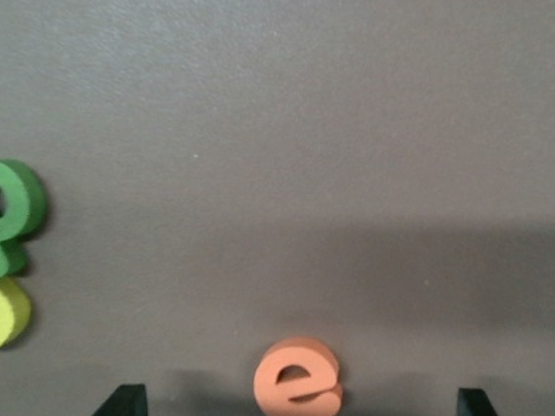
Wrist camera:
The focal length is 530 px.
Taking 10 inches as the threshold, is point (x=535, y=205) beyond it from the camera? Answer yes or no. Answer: No
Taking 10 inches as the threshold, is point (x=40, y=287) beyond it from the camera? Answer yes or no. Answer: No
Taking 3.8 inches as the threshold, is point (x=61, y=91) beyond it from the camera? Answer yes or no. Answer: Yes
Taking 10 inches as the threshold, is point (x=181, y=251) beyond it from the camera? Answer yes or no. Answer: No
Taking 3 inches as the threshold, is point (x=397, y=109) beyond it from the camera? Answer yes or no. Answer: Yes
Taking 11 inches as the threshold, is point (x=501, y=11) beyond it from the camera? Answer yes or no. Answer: No
